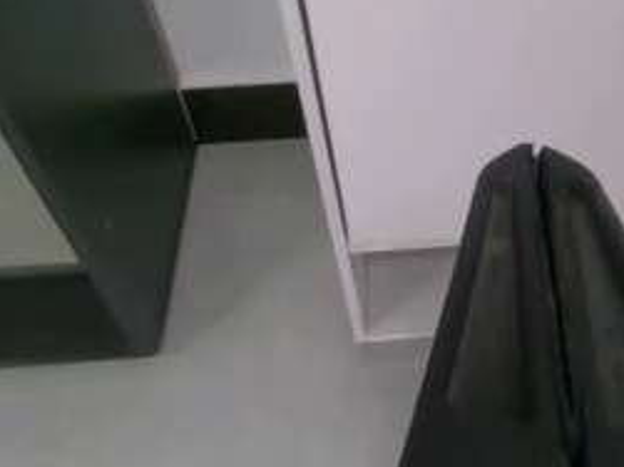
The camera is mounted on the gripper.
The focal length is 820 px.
(1) Check whether the distance from the camera to the spot at pixel x=16, y=93 is below 100 centimetres. Write 1 for yes and 0 for no.
Solution: 1
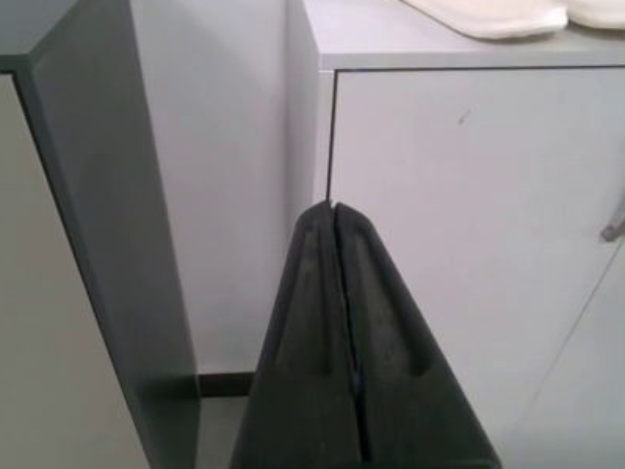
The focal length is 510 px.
(2) Check whether the distance from the camera to the spot at pixel x=66, y=225 is below 20 centimetres. Write 1 for yes and 0 for no.
Solution: 0
